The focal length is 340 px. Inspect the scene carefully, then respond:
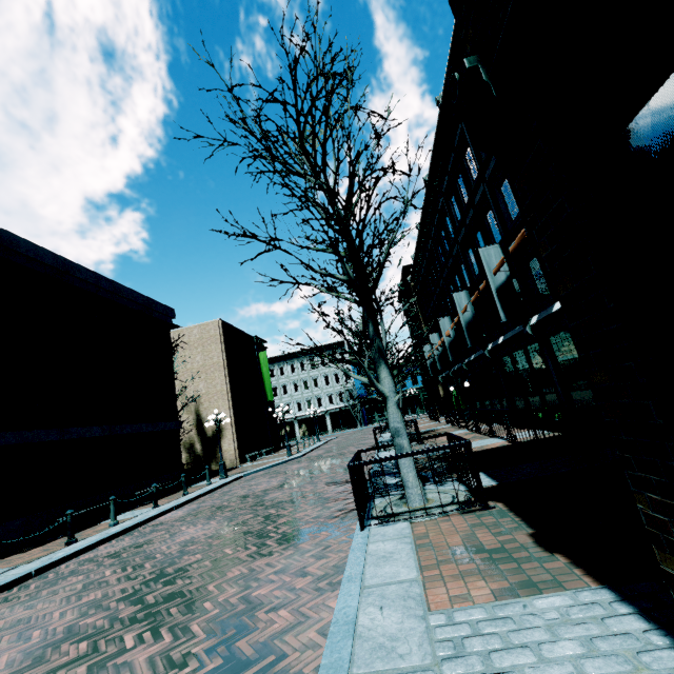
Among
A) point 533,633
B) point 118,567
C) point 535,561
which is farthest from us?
point 118,567

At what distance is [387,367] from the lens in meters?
6.82

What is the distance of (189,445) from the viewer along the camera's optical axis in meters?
26.2

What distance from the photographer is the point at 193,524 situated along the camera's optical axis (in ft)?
30.0

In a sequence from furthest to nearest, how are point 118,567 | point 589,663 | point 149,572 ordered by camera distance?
1. point 118,567
2. point 149,572
3. point 589,663

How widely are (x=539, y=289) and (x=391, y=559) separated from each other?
10220 mm

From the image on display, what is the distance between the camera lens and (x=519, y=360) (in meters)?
14.0

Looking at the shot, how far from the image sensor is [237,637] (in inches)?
137

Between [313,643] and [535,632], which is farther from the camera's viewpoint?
[313,643]

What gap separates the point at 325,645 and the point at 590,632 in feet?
6.54

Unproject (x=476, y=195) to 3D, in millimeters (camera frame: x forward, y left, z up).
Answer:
(14086, -5832, 5920)

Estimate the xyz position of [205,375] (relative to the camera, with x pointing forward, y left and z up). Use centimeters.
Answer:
(2725, 1060, -311)

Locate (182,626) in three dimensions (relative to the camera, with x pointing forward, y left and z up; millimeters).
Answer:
(3941, 1804, -3381)

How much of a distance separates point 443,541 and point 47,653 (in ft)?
16.2

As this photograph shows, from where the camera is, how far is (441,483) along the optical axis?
7.31 metres

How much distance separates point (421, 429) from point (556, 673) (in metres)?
21.9

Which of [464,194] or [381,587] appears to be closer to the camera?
[381,587]

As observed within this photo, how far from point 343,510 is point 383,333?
9.77 metres

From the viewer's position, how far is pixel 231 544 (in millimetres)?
6645

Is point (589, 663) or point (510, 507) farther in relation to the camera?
point (510, 507)

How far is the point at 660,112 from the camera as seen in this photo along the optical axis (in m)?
1.71

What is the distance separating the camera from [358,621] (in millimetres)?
3062

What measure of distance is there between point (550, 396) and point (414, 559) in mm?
10594
